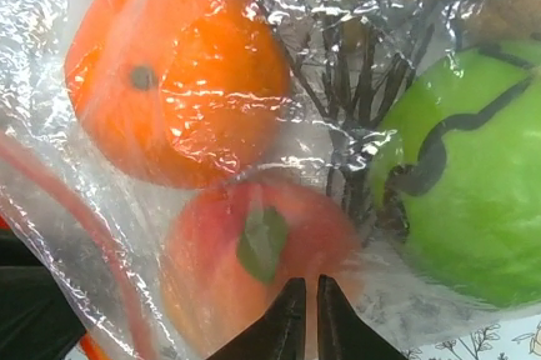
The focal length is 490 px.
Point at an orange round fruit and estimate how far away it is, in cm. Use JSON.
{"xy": [178, 74], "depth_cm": 14.9}
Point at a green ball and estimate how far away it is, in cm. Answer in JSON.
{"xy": [516, 170], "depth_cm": 12.1}
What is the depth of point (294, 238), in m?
0.172
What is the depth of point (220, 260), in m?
0.170
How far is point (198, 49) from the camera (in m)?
0.147
